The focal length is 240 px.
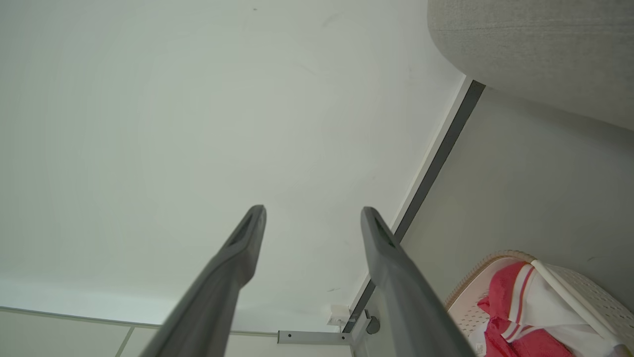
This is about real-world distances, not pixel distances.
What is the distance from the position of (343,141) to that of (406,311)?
63.6 cm

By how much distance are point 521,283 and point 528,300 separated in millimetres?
23

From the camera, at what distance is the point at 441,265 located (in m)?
0.69

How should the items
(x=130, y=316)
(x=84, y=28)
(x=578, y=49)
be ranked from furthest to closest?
(x=130, y=316)
(x=84, y=28)
(x=578, y=49)

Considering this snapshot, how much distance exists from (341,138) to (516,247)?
18.56 inches

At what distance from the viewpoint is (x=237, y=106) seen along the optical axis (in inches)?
23.71

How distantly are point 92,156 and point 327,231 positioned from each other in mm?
714

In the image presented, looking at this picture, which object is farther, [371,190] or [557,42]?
[371,190]

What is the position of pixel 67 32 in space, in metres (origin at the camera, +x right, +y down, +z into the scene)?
(-0.536, -0.356, 0.484)

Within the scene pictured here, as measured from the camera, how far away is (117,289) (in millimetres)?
929

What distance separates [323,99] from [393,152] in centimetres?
25.3

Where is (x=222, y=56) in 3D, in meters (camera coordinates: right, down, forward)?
(-0.212, -0.317, 0.540)

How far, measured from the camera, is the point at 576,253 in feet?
1.25

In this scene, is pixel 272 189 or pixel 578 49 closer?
pixel 578 49

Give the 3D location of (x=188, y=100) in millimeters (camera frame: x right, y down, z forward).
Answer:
(-310, -237, 585)

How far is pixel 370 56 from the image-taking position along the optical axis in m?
0.56

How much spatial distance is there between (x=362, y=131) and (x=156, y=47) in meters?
0.52

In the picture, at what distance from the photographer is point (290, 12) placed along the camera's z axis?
50.5 centimetres

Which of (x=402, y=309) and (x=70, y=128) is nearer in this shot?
(x=402, y=309)

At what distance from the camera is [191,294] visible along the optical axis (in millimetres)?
66

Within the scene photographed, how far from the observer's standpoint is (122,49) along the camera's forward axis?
51.4 centimetres

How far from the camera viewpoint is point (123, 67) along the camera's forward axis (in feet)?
1.75

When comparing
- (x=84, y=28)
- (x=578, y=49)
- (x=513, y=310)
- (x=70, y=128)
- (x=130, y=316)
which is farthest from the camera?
(x=130, y=316)
